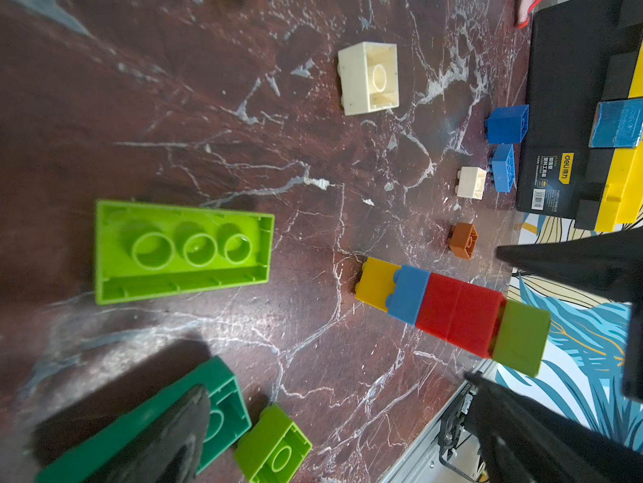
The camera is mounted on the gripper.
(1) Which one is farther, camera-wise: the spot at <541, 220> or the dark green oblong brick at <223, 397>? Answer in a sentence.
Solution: I think the spot at <541, 220>.
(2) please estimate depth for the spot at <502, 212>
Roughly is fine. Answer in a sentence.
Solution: It's about 19 inches away.
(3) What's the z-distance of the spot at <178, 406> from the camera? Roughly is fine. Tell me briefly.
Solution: About 3 inches.
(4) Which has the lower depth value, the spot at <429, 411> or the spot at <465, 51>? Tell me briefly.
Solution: The spot at <465, 51>.
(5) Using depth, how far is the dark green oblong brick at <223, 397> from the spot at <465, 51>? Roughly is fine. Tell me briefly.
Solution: Just about 14 inches.
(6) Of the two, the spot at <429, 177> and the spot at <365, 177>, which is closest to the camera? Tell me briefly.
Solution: Closer: the spot at <365, 177>
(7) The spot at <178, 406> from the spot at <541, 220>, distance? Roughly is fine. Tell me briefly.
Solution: Roughly 32 inches.
